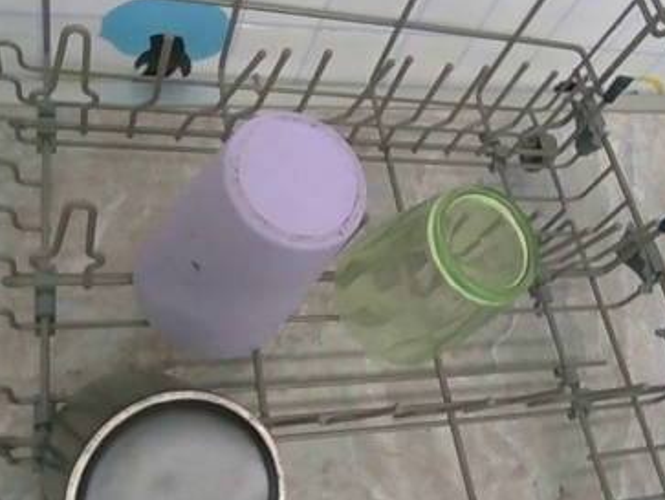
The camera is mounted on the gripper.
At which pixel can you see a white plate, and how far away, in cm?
I don't see any white plate in this image.
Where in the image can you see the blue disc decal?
(163, 26)
